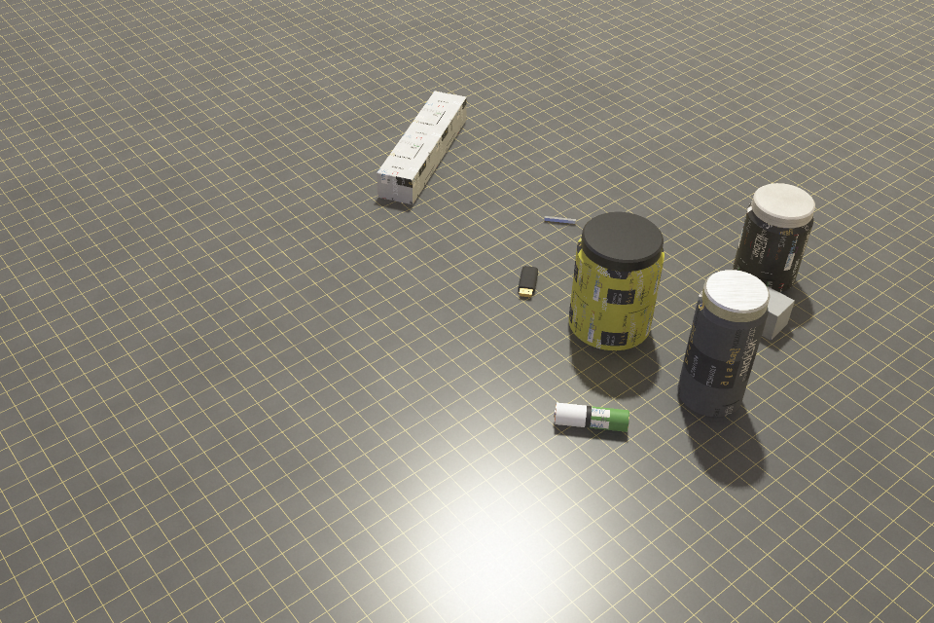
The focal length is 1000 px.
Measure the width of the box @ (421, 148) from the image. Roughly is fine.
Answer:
0.06 m
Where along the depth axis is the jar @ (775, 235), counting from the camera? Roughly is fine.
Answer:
1.06 m
